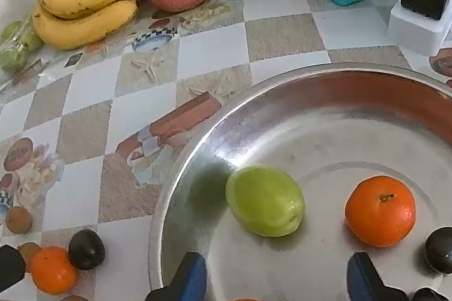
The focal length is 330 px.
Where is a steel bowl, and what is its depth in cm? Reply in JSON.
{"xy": [336, 125], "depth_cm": 22.6}
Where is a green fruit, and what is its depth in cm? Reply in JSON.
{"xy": [265, 198], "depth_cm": 17.8}
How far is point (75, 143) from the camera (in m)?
0.26
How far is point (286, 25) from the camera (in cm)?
28.7
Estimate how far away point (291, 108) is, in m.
0.22
